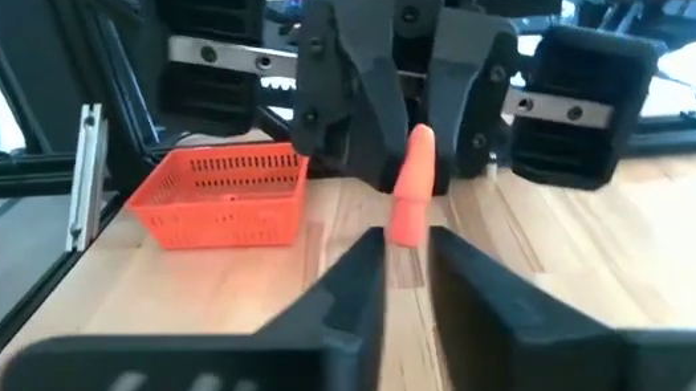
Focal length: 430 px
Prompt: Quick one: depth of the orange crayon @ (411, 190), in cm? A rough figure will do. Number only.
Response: 11

